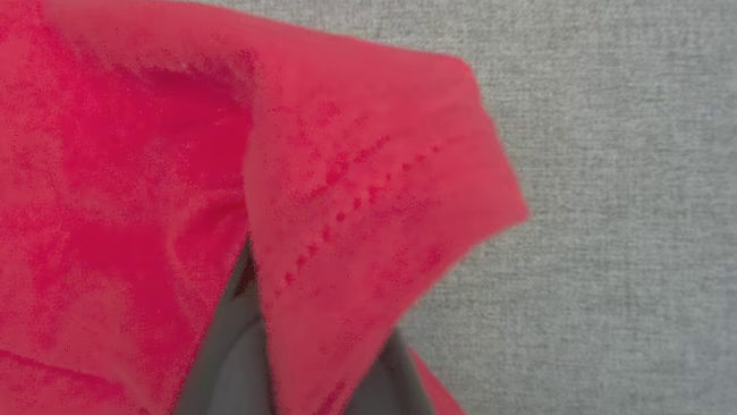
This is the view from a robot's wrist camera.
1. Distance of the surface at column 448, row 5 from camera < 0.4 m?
yes
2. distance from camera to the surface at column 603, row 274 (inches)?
6.1 in
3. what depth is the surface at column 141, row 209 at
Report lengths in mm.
145 mm
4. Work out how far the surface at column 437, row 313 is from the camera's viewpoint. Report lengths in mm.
155 mm
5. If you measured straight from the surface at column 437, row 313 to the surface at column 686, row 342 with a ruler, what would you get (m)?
0.063 m
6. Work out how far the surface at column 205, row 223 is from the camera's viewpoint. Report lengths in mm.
139 mm
